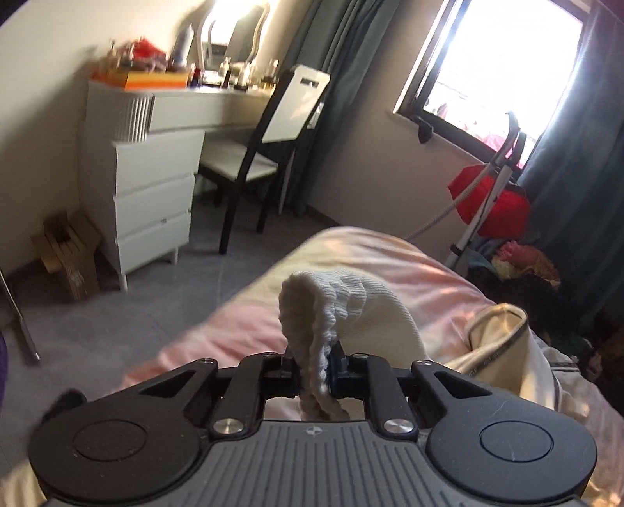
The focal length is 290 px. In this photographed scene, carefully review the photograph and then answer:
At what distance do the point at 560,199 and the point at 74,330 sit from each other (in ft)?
7.385

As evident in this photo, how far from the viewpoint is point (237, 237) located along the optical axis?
4.980 ft

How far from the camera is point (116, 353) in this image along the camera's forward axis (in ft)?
2.594

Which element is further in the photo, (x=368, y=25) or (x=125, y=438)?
(x=368, y=25)

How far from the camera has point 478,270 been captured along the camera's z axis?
1.223 meters

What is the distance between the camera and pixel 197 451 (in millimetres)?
49

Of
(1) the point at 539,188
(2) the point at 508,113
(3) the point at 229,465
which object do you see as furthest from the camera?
(1) the point at 539,188

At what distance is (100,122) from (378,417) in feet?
3.403

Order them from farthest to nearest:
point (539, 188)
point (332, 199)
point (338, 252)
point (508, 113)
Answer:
point (332, 199) > point (539, 188) > point (508, 113) > point (338, 252)

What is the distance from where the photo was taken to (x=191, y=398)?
0.224ft

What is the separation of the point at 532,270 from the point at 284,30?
6.113 feet

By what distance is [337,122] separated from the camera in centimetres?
154.9

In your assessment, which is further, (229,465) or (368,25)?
(368,25)

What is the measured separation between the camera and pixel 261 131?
102.2 cm

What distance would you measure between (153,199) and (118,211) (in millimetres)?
142

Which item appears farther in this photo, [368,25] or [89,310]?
[368,25]

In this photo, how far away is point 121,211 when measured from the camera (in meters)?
0.774

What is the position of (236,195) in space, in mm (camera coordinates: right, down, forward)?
(-334, -330, 1185)

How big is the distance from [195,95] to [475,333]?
0.987m

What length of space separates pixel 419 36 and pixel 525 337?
1677mm

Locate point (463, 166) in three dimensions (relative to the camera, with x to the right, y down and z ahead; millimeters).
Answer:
(813, -582, 1376)

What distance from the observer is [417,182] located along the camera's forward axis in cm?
153.6

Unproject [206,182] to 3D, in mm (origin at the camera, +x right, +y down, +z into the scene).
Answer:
(-653, -536, 1601)
